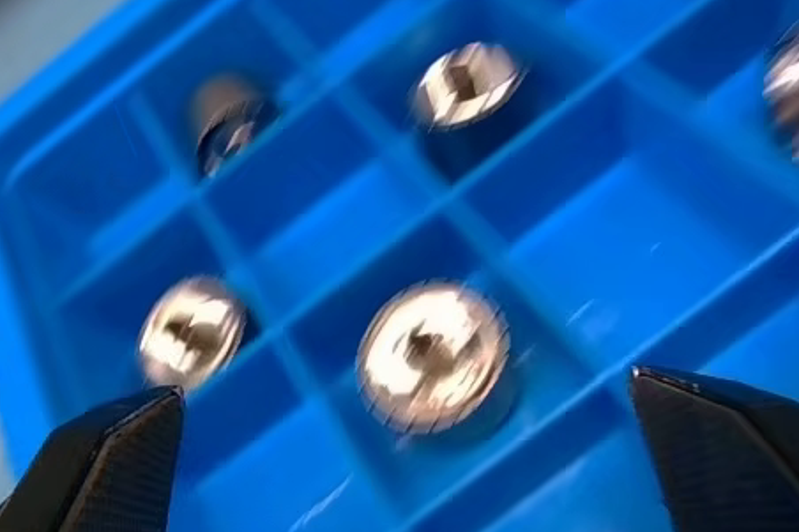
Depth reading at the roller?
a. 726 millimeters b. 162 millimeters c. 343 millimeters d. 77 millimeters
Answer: b
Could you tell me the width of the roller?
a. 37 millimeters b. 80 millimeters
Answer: a
